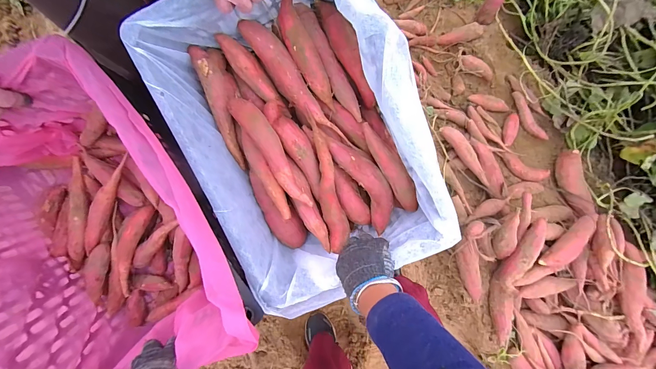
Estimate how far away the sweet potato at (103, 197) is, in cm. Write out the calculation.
Opposite edges: (126, 152), (88, 255)
Actual size ≈ 21.5 cm
Size in pixels = √((126 − 88)² + (255 − 152)²) = 110 px
Focal length ≈ 290 px
Distance = focal length × actual size / size in pixels = 290 × 21.5 / 110 = 56.7 cm
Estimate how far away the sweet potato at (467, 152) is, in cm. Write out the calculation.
Opposite edges: (443, 126), (489, 185)
Actual size ≈ 22.7 cm
Size in pixels = √((489 − 443)² + (185 − 126)²) = 75 px
Distance = focal length × actual size / size in pixels = 290 × 22.7 / 75 = 87.8 cm
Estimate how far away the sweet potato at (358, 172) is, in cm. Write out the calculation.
Opposite edges: (323, 132), (383, 232)
Actual size ≈ 21.8 cm
Size in pixels = √((383 − 323)² + (232 − 132)²) = 117 px
Distance = focal length × actual size / size in pixels = 290 × 21.8 / 117 = 54.0 cm
